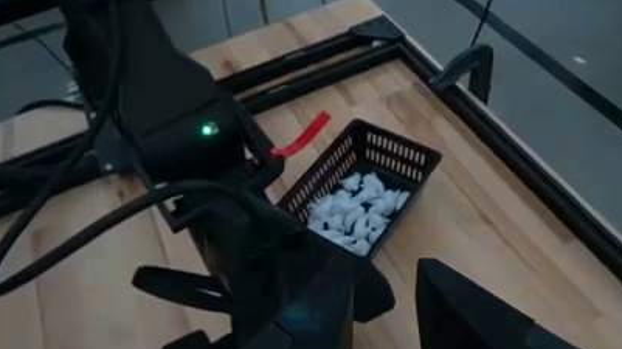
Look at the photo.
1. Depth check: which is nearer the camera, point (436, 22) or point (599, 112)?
point (599, 112)
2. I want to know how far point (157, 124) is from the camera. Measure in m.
about 0.31 m
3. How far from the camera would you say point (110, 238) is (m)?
about 0.58 m
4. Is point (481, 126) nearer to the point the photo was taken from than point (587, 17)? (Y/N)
Y
